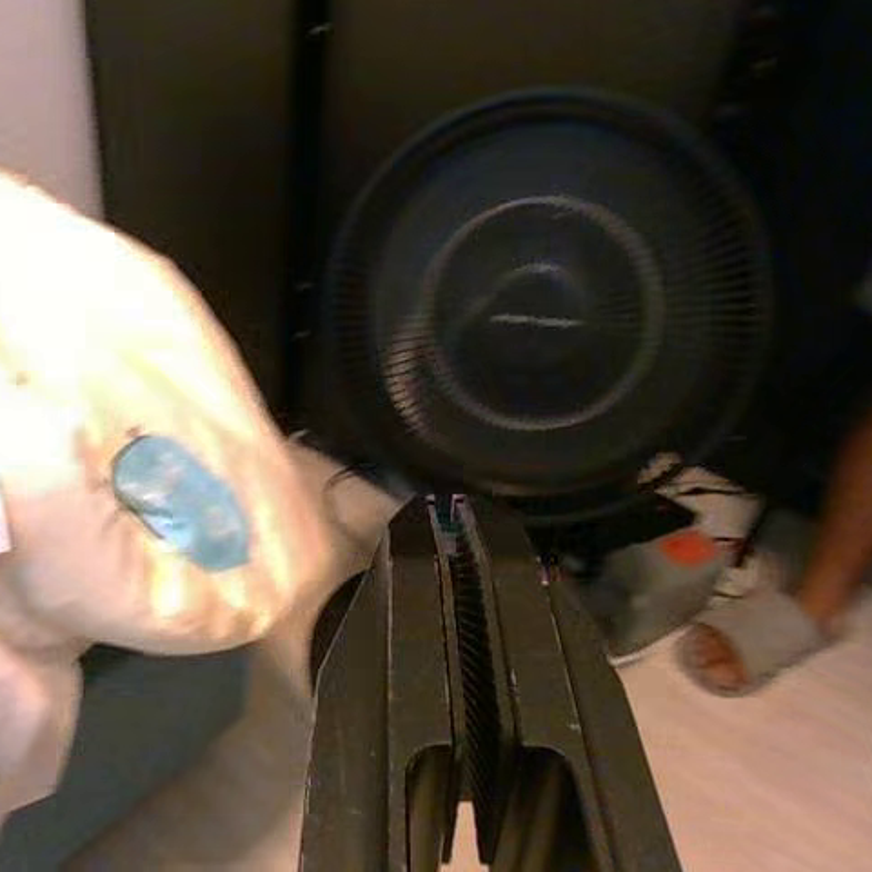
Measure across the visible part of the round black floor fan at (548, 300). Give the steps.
Real span ≈ 35.2 cm
Endpoints: (338, 235), (760, 366)
Span in pixels = √((760 - 338)² + (366 - 235)²) = 442 px
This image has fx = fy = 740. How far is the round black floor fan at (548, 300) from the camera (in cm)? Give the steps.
Distance = focal length × real span / span in pixels = 740 × 35.2 / 442 = 58.9 cm
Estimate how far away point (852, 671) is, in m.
0.960
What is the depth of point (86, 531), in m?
0.325
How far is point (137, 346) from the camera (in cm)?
45.6
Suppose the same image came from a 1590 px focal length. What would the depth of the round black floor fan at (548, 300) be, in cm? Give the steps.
Distance = focal length × real span / span in pixels = 1590 × 35.2 / 442 = 126.6 cm
